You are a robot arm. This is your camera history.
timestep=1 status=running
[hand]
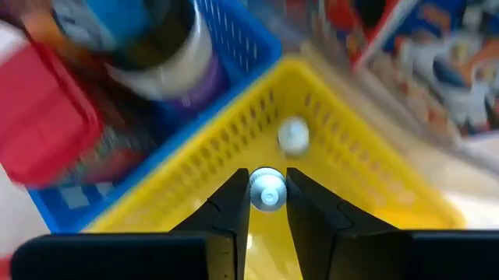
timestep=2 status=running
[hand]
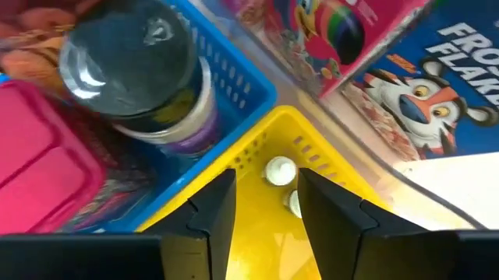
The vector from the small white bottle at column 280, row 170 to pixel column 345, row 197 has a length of 68 mm.
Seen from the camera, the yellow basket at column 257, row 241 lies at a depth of 177 mm.
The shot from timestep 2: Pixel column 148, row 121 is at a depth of 87 mm.
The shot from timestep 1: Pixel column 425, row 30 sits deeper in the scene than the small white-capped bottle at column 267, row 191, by 27 mm.
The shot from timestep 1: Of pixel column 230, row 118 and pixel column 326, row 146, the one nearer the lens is pixel column 230, row 118.
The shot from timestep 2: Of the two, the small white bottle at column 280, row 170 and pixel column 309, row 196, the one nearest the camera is pixel column 309, row 196.
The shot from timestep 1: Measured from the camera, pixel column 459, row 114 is 134 mm away.
